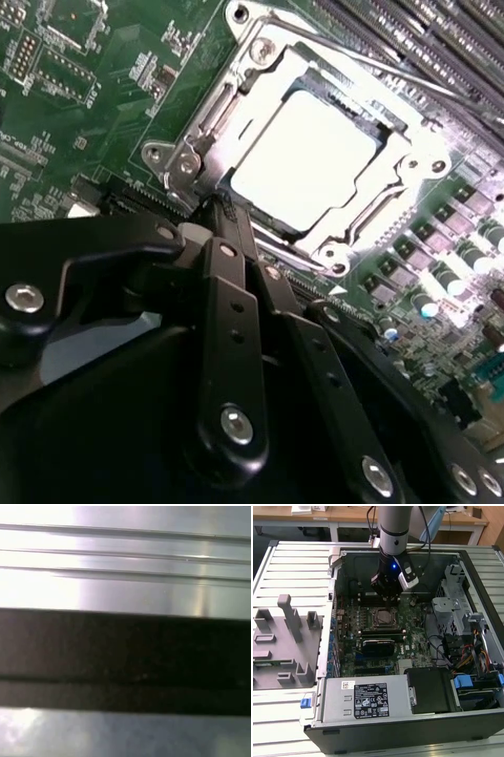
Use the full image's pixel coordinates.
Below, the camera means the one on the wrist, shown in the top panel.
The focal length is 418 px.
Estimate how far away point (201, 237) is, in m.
0.14
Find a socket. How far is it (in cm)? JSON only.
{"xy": [205, 137], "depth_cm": 15.1}
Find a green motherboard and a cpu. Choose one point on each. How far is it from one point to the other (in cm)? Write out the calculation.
Green motherboard: at (69, 63), depth ≈ 14.4 cm
Cpu: at (305, 157), depth ≈ 15.1 cm
Offset across the image ≈ 9.0 cm
Depth offset = 15.1 − 14.4 = 0.7 cm
Straight-line distance = √(offset across the image² + depth offset²) = √(9.0² + 0.7²) = 9.0 cm
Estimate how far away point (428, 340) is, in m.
0.21
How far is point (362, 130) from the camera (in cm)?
14.8
